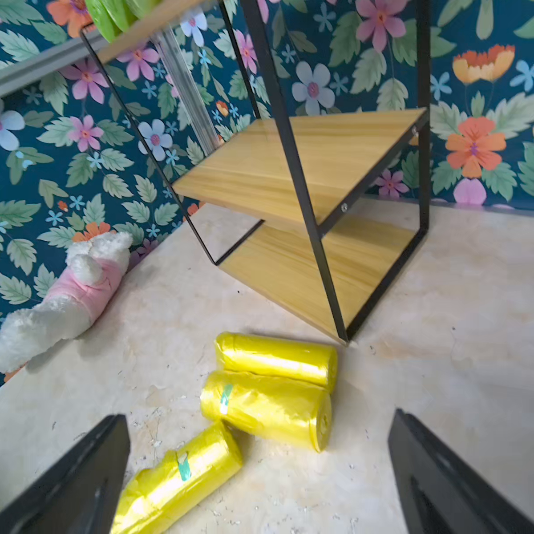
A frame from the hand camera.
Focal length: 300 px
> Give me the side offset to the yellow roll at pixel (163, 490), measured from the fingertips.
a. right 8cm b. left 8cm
b.
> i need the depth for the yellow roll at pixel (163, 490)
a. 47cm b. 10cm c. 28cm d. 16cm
c.
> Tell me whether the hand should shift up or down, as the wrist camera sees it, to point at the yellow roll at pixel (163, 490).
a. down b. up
a.
